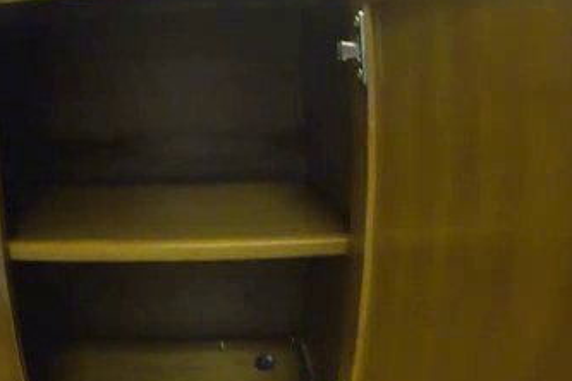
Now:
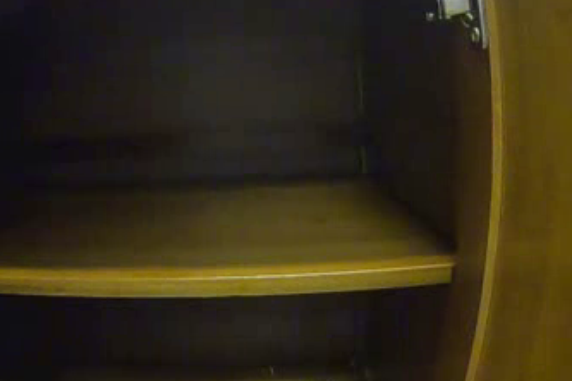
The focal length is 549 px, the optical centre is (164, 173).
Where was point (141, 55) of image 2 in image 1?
[104, 77]
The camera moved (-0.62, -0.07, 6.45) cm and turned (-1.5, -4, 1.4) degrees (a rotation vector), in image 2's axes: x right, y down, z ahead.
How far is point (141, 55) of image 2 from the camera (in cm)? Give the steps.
Match in image 1: (104, 77)
Lens distortion: too large to triangulate
Depth ≈ 64.5 cm
